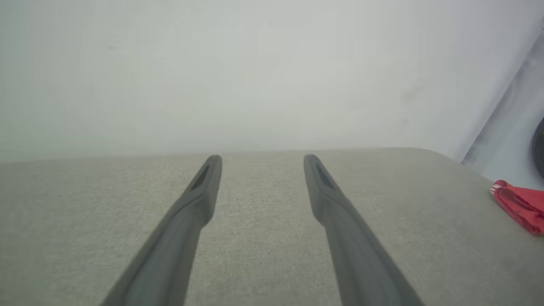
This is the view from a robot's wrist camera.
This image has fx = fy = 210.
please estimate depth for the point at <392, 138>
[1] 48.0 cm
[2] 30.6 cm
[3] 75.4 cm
[3]

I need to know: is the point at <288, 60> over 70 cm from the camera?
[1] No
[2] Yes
[1]

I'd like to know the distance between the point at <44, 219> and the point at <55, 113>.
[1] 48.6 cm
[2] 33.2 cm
[2]

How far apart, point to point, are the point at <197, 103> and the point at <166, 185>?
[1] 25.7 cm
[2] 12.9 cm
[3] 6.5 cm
[1]

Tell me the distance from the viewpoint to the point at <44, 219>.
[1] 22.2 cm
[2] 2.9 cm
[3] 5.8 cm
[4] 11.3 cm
[1]

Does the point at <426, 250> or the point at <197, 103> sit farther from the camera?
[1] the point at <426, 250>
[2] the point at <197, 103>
[2]

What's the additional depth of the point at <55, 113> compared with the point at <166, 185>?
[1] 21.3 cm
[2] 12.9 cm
[2]

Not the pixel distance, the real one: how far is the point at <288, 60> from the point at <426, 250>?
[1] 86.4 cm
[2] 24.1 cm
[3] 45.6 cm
[3]

